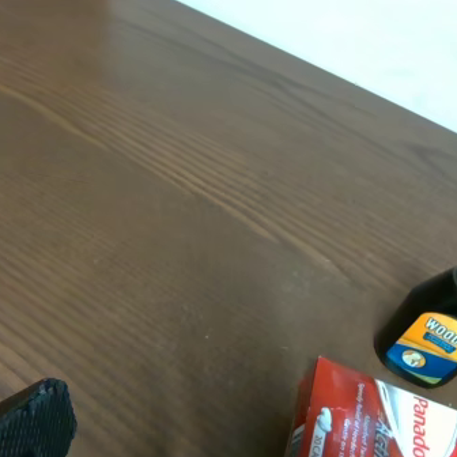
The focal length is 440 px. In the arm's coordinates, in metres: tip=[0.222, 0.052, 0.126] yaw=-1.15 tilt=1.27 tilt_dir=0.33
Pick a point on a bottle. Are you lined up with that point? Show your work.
Bottle: pixel (438, 332)
Going straight down, the gripper lands: below the picture
Offset right in the picture: about 0.124 m
Offset up in the picture: about 0.099 m
Picture right, in the arm's axes = (cos(yaw), sin(yaw)) = (cos(-1.15), sin(-1.15)) = (0.408, -0.913)
Picture up, in the arm's axes = (-sin(yaw), cos(yaw)) = (0.913, 0.408)
Move = offset right * picture right + offset up * picture up = 0.124 * (0.408, -0.913) + 0.099 * (0.913, 0.408) = (0.141, -0.073) m
New position = tip + move = (0.222, 0.052) + (0.141, -0.073) = (0.363, -0.021) m
Length of the move = sqrt(0.141^2 + (-0.073)^2) = 0.159 m
Lined up (within 0.02 m)? 0.159 >= 0.02, so no
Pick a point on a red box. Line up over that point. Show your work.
Red box: pixel (374, 438)
Going straight down, the gripper lands: below the picture
Offset right in the picture: about 0.084 m
Offset up in the picture: about 0.043 m
Picture right, in the arm's axes = (cos(yaw), sin(yaw)) = (cos(-1.15), sin(-1.15)) = (0.408, -0.913)
Picture up, in the arm's axes = (-sin(yaw), cos(yaw)) = (0.913, 0.408)
Move = offset right * picture right + offset up * picture up = 0.084 * (0.408, -0.913) + 0.043 * (0.913, 0.408) = (0.074, -0.059) m
New position = tip + move = (0.222, 0.052) + (0.074, -0.059) = (0.296, -0.007) m
Length of the move = sqrt(0.074^2 + (-0.059)^2) = 0.095 m
Already lined up (within 0.02 m)? 0.095 >= 0.02, so no
